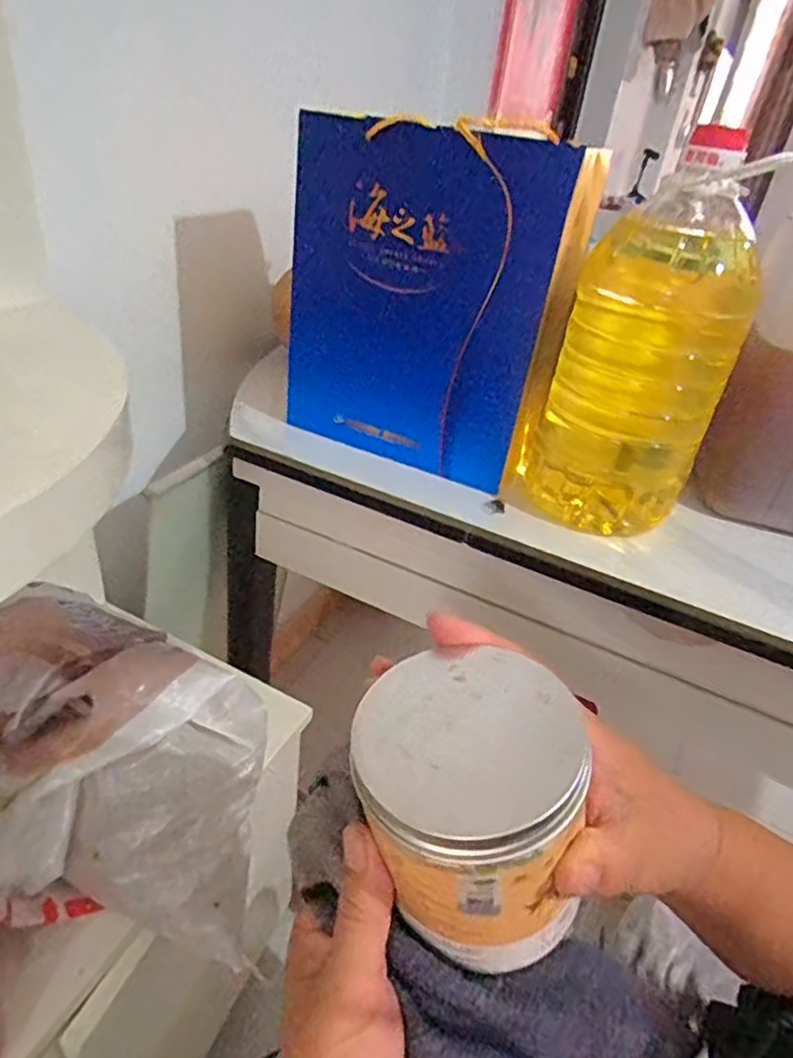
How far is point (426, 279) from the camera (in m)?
0.63
